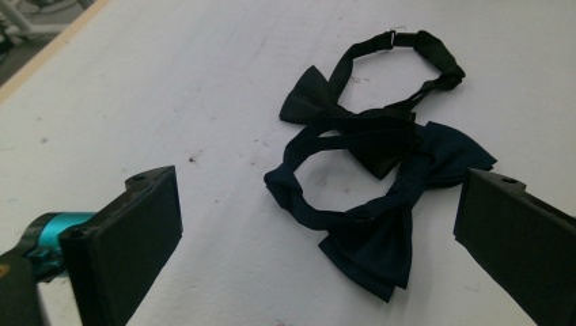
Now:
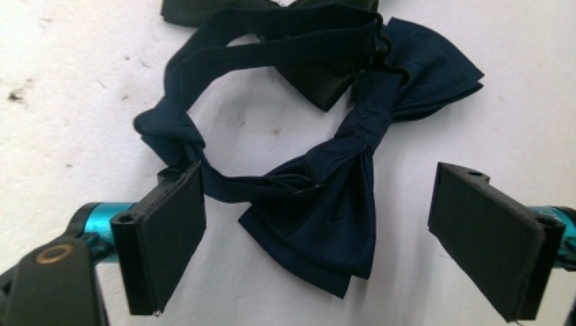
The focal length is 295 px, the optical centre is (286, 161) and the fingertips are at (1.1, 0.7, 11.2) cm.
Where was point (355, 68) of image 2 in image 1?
[401, 152]
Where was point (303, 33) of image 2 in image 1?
[367, 130]
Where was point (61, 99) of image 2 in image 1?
[217, 163]
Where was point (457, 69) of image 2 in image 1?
[475, 156]
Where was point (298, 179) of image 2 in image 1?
[359, 215]
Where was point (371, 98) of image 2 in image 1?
[410, 171]
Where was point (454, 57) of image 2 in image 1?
[473, 148]
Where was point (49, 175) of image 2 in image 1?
[205, 206]
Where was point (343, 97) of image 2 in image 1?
[393, 170]
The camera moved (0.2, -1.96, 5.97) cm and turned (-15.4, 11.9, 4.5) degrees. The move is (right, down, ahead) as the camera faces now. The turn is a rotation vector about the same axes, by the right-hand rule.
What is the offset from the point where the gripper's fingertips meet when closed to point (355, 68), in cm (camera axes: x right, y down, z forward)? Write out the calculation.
In image 1: (401, 152)
Lens distortion: small
Corrected for the turn = (401, 152) rotated by (15.4, -11.9, -4.5) degrees = (334, 66)
Shift in x = 334 - 355 = -21 px
Pixels from centre = 334 - 286 = 48 px
Depth = (focal length * move right - pixels from centre * move ahead) / shift = (295 * 0.2 - 48 * 5.97) / (-21) = (59 - 286.56) / (-21) = -227.56 / (-21) = 10.8 cm
Right of the camera = (x - centre x) * depth / focal length = (355 - 286) * 10.8 / 295 = 2.5 cm
Down from the camera = (y - centre y) * depth / focal length = (68 - 161) * 10.8 / 295 = -3.4 cm
Offset = (right, down, depth) - fingertips = (2.5, -3.4, 10.8) - (1.1, 0.7, 11.2) = (1.4, -4.1, -0.4) cm
Would the fingertips close on that exact spot? no
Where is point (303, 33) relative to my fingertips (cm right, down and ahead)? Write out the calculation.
In image 1: (367, 130)
Lens distortion: small
Corrected for the turn = (367, 130) rotated by (15.4, -11.9, -4.5) degrees = (301, 44)
Shift in y = 44 - 33 = 11 px
Pixels from centre = 44 - 161 = -117 px
Depth = (focal length * move down - pixels from centre * move ahead) / shift = (295 * (-1.96) - (-117) * 5.97) / 11 = (-578.2 - (-698.49)) / 11 = 120.29 / 11 = 10.9 cm
Right of the camera = (x - centre x) * depth / focal length = (303 - 286) * 10.9 / 295 = 0.6 cm
Down from the camera = (y - centre y) * depth / focal length = (33 - 161) * 10.9 / 295 = -4.7 cm
Offset = (right, down, depth) - fingertips = (0.6, -4.7, 10.9) - (1.1, 0.7, 11.2) = (-0.5, -5.4, -0.3) cm
Would the fingertips close on that exact spot? no
